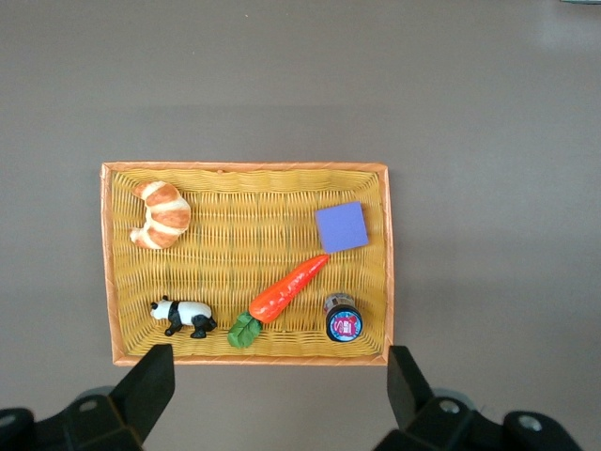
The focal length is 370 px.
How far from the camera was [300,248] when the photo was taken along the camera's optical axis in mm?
560

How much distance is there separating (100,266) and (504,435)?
1.937ft

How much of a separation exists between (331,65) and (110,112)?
34.3cm

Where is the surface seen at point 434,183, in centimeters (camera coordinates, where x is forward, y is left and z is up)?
(56.3, -20.3, 7.1)

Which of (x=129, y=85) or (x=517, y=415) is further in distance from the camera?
(x=129, y=85)

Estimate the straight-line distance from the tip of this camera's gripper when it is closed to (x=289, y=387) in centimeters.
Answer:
45.1

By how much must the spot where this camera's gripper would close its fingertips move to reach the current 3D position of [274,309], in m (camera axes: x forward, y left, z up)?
(0.369, 0.032, -0.055)

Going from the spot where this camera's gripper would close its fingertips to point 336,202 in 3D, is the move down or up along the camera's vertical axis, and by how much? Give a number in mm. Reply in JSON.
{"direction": "up", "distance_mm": 103}

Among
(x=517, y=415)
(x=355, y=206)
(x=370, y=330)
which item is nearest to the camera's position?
(x=517, y=415)

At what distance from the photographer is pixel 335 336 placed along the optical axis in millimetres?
480

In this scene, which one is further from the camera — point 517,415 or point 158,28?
point 158,28

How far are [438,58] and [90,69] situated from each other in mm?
529

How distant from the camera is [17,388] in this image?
565 mm

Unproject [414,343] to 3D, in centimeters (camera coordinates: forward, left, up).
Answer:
(57.5, -17.6, -18.0)

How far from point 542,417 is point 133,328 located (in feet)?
1.777

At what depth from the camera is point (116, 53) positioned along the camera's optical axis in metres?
0.545

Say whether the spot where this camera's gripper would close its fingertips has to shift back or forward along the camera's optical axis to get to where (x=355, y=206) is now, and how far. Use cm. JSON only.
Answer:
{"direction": "forward", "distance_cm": 33.2}

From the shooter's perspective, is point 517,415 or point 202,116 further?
point 202,116

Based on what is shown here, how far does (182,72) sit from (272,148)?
0.178 metres

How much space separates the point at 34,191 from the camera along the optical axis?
552 mm

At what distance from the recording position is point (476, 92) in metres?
0.558

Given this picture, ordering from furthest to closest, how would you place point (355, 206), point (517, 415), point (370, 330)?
point (370, 330) → point (355, 206) → point (517, 415)

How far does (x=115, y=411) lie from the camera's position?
0.351ft

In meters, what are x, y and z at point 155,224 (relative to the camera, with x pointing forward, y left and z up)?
(0.512, 0.209, 0.008)

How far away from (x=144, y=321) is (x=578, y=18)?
0.807m

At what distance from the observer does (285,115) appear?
55.4 cm

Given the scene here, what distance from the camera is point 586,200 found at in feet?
1.867
